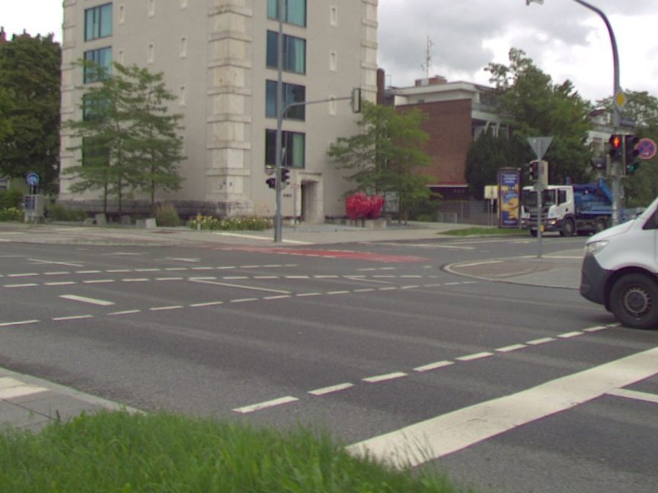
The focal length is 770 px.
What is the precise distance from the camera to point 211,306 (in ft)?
39.8

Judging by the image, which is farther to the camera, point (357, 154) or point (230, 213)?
point (357, 154)

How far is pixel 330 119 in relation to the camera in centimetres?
4800

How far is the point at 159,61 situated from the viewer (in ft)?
150

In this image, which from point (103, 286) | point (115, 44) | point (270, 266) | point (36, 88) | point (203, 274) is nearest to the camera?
point (103, 286)

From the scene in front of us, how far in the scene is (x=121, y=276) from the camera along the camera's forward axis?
17984 mm

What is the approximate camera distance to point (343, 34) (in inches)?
1918

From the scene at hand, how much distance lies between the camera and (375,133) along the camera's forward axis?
46590mm

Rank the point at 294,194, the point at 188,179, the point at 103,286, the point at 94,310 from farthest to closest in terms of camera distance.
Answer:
1. the point at 188,179
2. the point at 294,194
3. the point at 103,286
4. the point at 94,310

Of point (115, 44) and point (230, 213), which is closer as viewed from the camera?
point (230, 213)

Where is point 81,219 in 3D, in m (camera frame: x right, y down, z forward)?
(-15.17, -1.65, 47.53)

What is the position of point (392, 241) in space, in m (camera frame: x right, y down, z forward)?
(3.40, -0.28, 41.09)

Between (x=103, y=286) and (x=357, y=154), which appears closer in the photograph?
(x=103, y=286)

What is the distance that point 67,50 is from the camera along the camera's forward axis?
173ft

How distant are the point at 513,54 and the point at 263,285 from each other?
50696 millimetres

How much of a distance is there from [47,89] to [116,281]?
48113 mm

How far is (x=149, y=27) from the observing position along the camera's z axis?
1829 inches

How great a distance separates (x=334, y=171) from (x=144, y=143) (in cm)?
1181

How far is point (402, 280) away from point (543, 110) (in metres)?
44.9

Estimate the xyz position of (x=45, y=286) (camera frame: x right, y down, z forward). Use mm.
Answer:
(-5512, 726, 15249)

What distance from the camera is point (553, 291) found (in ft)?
53.5

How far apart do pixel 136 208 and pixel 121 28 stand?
11512 millimetres

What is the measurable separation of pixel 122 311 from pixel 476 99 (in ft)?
191
